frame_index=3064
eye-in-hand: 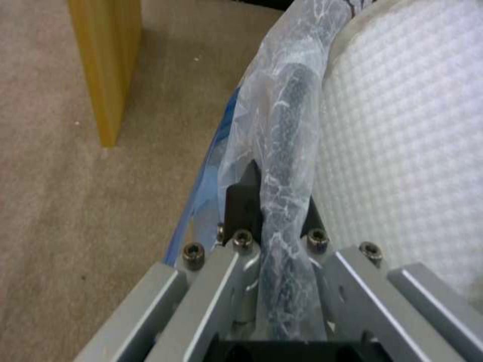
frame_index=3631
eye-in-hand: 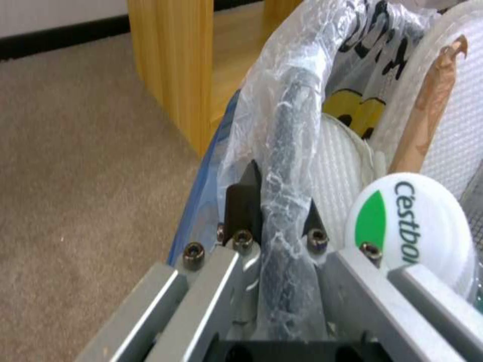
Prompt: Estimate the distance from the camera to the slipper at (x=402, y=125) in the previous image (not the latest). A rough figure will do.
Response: 16 centimeters.

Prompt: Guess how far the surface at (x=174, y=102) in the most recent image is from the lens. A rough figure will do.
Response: 63 centimeters.

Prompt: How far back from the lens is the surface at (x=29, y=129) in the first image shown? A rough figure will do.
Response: 48 centimeters.

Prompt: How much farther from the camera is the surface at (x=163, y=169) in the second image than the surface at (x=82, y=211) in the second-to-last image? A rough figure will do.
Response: 16 centimeters.

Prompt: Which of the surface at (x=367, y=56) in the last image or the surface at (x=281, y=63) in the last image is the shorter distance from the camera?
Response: The surface at (x=281, y=63) in the last image.

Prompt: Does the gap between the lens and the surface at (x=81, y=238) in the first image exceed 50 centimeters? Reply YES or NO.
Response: NO.

